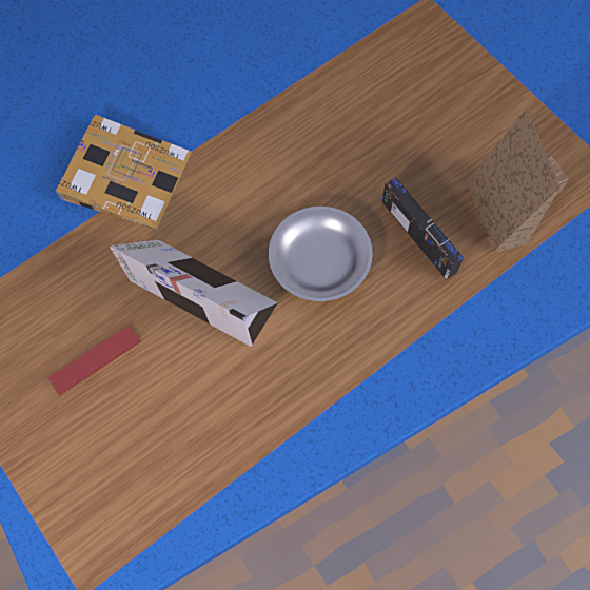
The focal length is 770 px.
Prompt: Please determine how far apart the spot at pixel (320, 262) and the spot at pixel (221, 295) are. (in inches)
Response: 4

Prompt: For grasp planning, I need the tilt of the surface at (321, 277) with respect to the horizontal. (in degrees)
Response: 0

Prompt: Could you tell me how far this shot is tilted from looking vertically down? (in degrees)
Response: 21

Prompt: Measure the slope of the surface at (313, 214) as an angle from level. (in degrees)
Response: 52

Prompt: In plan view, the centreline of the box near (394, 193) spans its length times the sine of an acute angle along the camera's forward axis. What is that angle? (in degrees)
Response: 56

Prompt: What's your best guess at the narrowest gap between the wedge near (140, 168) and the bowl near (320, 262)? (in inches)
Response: 4

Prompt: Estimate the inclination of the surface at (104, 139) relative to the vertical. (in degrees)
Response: 80

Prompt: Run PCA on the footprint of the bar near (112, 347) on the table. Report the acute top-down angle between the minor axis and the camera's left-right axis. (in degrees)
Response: 59

